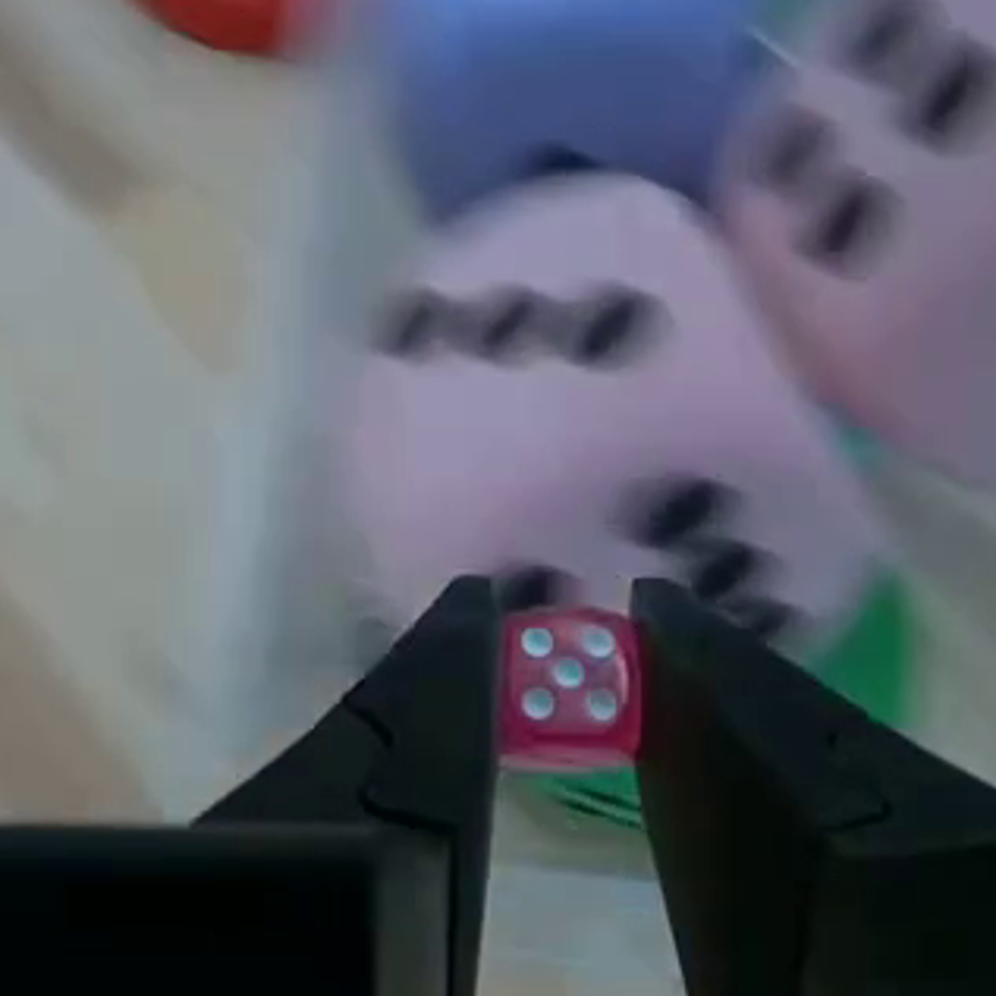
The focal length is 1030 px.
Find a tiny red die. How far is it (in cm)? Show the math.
Position in the image: (567, 689)
Opposite edges: (570, 607), (570, 771)
Size in pixels = 771 − 607 = 164 px
True size ≈ 1.6 cm
Depth = focal length × true size / size in pixels = 1030 × 1.6 / 164 = 10.0 cm
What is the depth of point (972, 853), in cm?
4.5
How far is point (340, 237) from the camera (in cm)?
37.6
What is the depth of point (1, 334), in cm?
34.7
